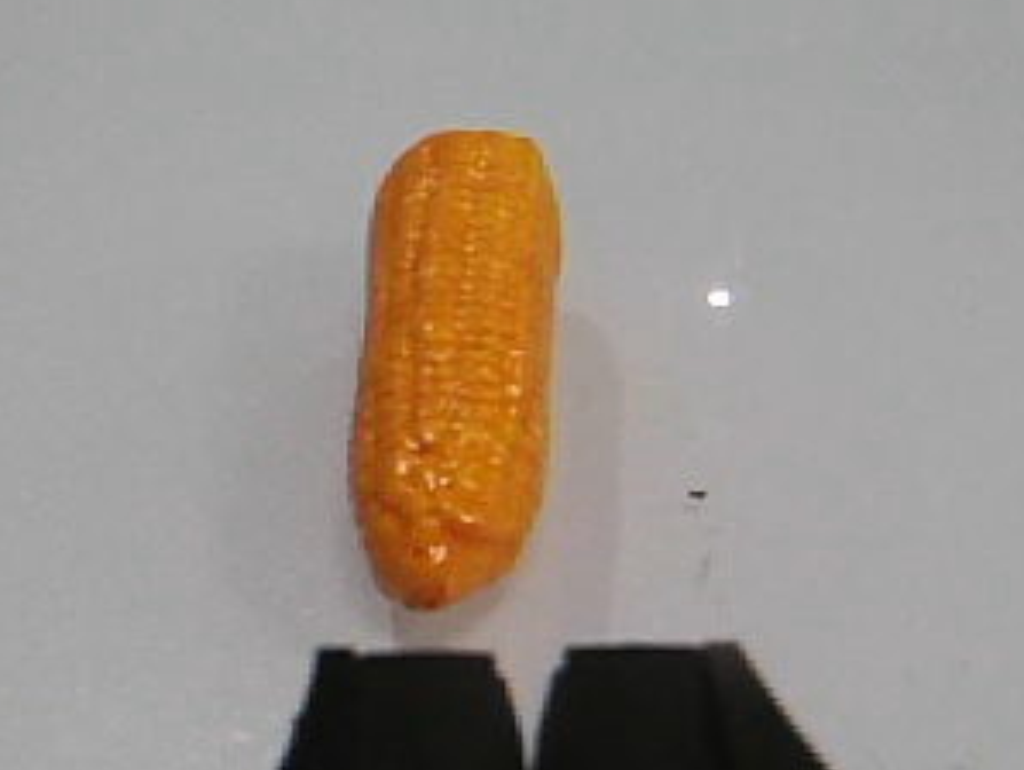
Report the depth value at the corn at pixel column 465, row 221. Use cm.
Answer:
36.2 cm, roughly.
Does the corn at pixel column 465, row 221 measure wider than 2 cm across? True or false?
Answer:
True.
